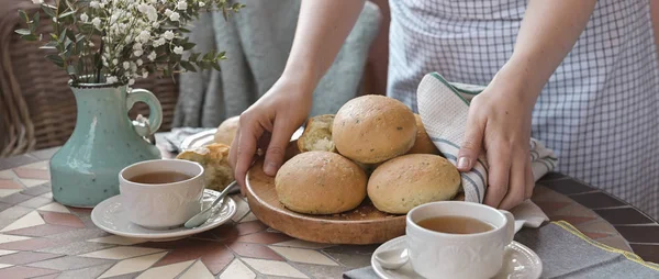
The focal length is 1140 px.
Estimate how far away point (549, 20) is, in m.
1.428
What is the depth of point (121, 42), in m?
1.367
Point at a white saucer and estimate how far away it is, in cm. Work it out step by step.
Position in the image: (126, 229)
Edge pixels: (93, 222), (235, 213)
Size in the image = sqrt((235 - 93)**2 + (222 - 213)**2) = 142 px
Physical size ~ 16.6 cm
Distance = focal length * physical size / size in the image = 1140 * 16.6 / 142 = 133.3 cm
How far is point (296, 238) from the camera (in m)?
1.309
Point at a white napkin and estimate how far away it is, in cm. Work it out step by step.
Position in the image: (451, 135)
Edge pixels: (420, 84), (545, 220)
Size in the image = sqrt((545 - 420)**2 + (220 - 84)**2) = 185 px
Physical size ~ 22.4 cm
Distance = focal length * physical size / size in the image = 1140 * 22.4 / 185 = 138.0 cm
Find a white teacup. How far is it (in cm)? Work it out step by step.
Position in the image: (162, 194)
Edge pixels: (122, 199), (203, 188)
Size in the image = sqrt((203 - 122)**2 + (199 - 188)**2) = 82 px
Physical size ~ 9.3 cm
Distance = focal length * physical size / size in the image = 1140 * 9.3 / 82 = 129.3 cm
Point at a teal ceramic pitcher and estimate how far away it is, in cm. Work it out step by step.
Position in the image: (102, 144)
Edge pixels: (65, 204), (136, 89)
Size in the image = sqrt((136 - 65)**2 + (204 - 89)**2) = 135 px
Physical size ~ 16.9 cm
Distance = focal length * physical size / size in the image = 1140 * 16.9 / 135 = 142.7 cm
